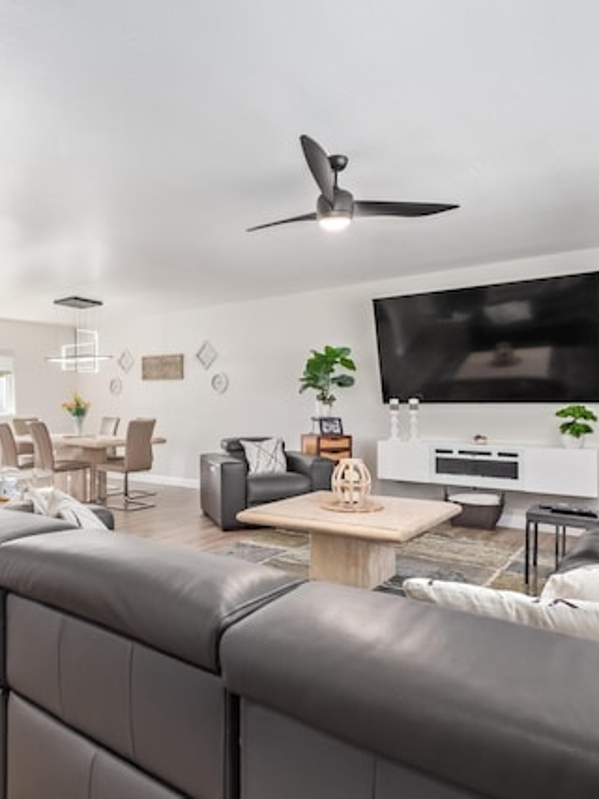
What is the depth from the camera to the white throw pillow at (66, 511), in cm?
226.2
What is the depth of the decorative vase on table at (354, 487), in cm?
346.4
